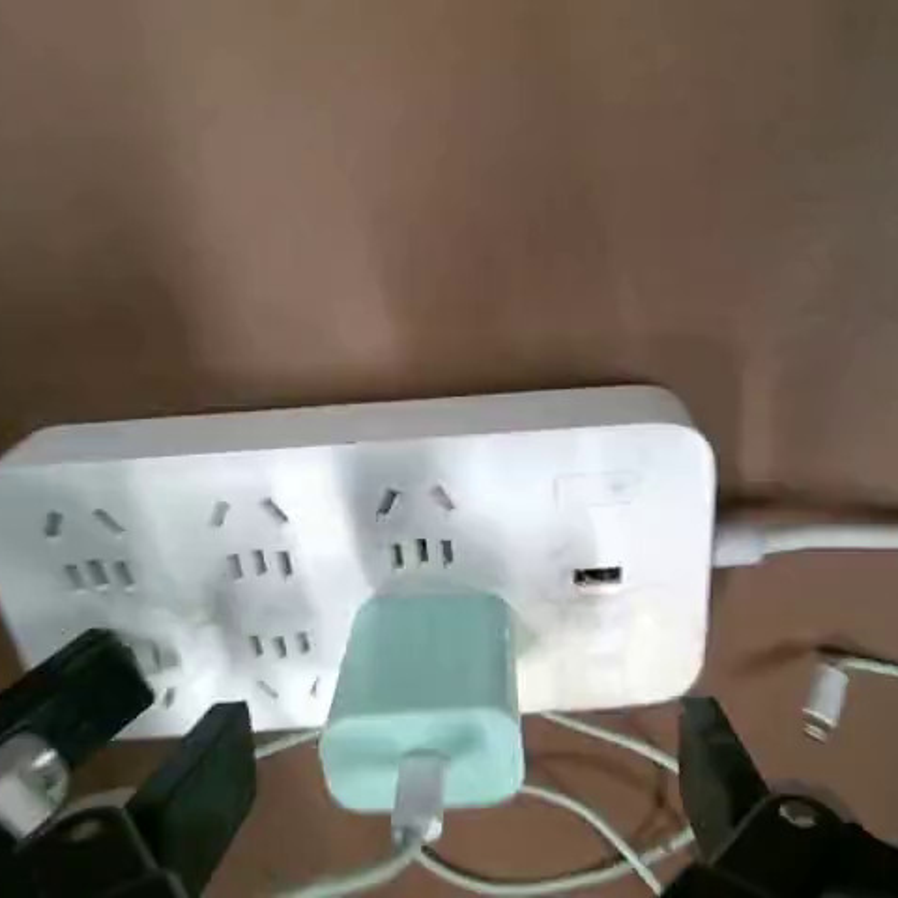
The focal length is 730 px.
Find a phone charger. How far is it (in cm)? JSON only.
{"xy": [421, 695], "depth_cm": 15.4}
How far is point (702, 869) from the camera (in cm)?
8.0
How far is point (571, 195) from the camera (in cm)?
17.4
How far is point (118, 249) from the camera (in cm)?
17.4
